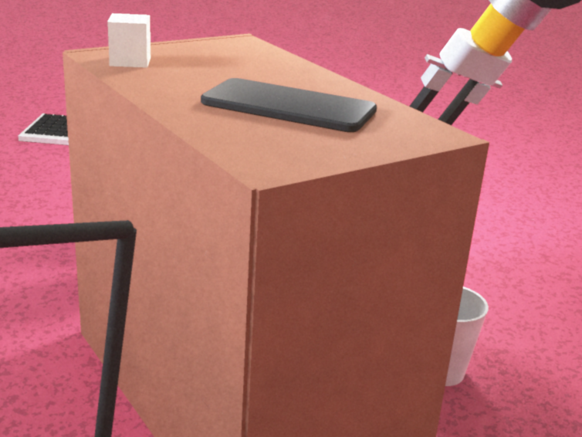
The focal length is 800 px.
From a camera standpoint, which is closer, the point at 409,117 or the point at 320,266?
the point at 320,266

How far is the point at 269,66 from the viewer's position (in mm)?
834

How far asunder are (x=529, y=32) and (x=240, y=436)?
92.17 inches

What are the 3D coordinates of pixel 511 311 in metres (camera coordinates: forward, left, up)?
(1.095, -0.302, -0.127)

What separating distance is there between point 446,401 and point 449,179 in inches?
13.93

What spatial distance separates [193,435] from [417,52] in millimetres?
1816

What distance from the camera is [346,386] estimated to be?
69.2 cm

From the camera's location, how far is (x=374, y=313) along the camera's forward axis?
67.3 cm

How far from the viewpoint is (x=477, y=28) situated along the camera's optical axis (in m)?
0.935

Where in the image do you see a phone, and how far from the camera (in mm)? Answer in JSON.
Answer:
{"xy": [290, 104], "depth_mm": 698}

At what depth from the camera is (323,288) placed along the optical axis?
62.6cm

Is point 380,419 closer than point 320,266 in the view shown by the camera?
No

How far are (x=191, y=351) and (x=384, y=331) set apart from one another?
170 millimetres

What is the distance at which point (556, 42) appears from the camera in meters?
2.585

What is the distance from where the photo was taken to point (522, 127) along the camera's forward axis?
1795 millimetres

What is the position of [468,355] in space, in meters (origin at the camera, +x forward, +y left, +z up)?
(0.921, -0.204, -0.158)

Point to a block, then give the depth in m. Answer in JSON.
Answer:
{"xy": [129, 40], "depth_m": 0.788}

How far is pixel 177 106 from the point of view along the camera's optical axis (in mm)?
699
